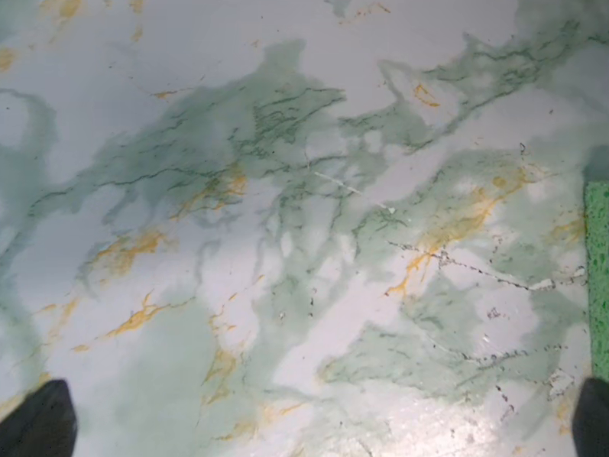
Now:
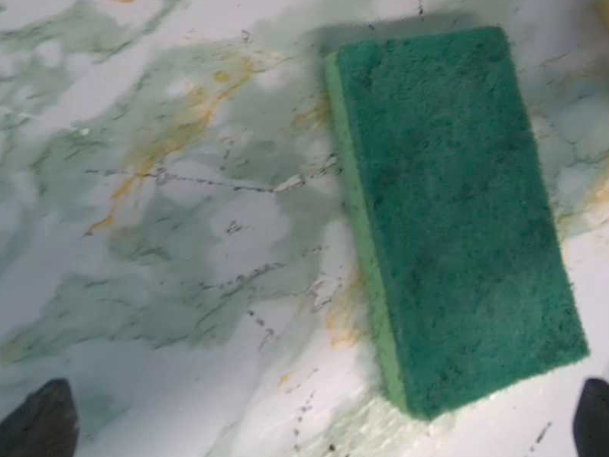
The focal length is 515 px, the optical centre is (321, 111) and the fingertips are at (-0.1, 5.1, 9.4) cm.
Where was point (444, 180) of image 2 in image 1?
out of view
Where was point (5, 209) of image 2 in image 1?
[331, 262]
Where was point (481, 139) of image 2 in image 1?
out of view
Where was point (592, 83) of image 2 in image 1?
out of view
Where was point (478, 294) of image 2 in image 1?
out of view
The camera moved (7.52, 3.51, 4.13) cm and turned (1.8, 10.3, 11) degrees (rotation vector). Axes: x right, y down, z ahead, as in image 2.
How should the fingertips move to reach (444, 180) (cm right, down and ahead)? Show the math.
Same point in image 1: out of view, so can't triangulate
Depth ~ 18.0 cm
Right of the camera = (x - centre x) * depth / focal length = (444 - 321) * 18.0 / 515 = 4.3 cm
Down from the camera = (y - centre y) * depth / focal length = (180 - 111) * 18.0 / 515 = 2.4 cm
Offset = (right, down, depth) - fingertips = (4.3, 2.4, 18.0) - (-0.1, 5.1, 9.4) = (4.4, -2.7, 8.6) cm
Would closing now pinch that exact spot? no
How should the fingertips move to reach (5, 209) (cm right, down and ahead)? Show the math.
Same point in image 1: (331, 262)
Lens distortion: small
With the camera's turn undone = (331, 262) rotated by (-1.8, -10.3, -11) degrees = (269, 285)
Disparity in x = 269 - 5 = 264 px
Pixels from centre = 269 - 321 = -52 px
Depth = (focal length * move right - pixels from centre * move ahead) / disparity = (515 * 7.52 - (-52) * 4.13) / 264 = (3872.8 - (-214.76)) / 264 = 4087.56 / 264 = 15.5 cm
Right of the camera ~ -9.6 cm
Down from the camera ~ 2.8 cm
Offset = (right, down, depth) - fingertips = (-9.6, 2.8, 15.5) - (-0.1, 5.1, 9.4) = (-9.5, -2.3, 6.1) cm
Would closing now pinch that exact spot? no
